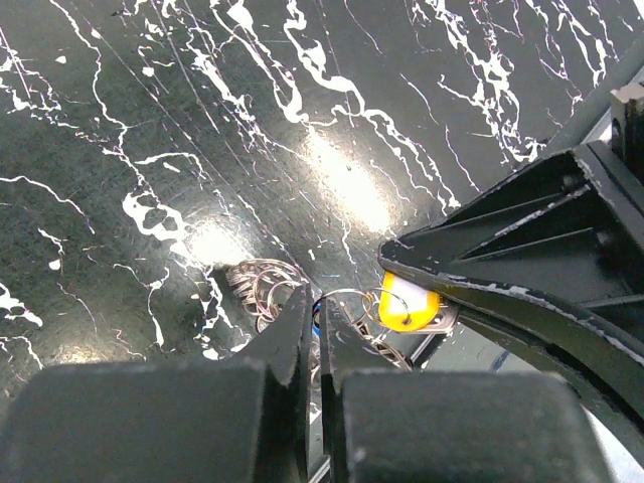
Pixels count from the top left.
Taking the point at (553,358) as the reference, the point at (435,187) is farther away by 0.228 m.
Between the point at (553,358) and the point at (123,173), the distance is 0.250 m.
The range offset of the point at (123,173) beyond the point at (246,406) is 0.216 m.
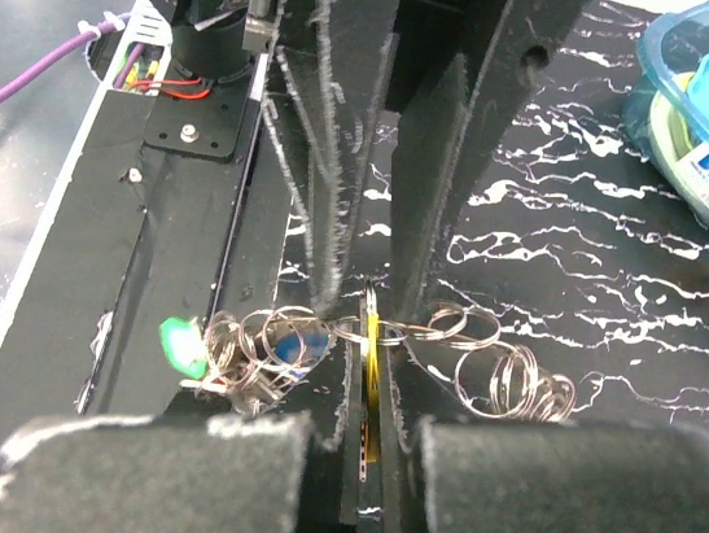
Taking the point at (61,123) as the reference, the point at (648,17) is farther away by 0.192 m.
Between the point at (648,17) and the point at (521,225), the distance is 0.382 m.
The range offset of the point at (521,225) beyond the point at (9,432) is 0.401 m.
